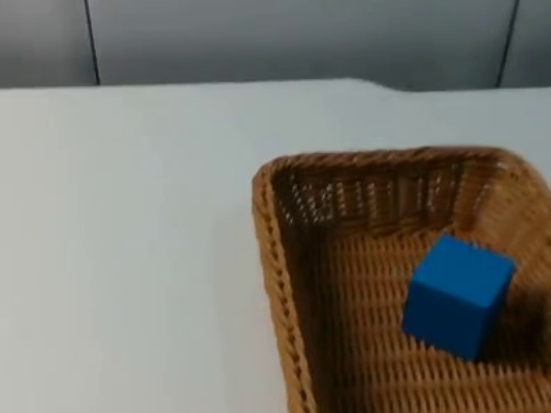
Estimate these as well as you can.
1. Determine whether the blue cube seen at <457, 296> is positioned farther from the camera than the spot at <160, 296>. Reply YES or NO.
NO.
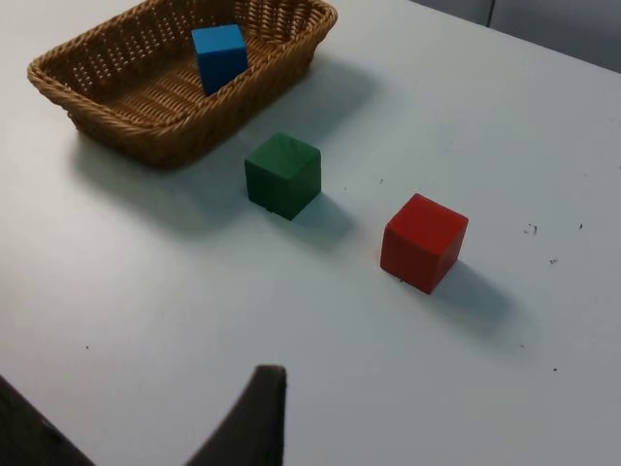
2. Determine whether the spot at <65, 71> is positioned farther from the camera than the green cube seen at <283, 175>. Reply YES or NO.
YES.
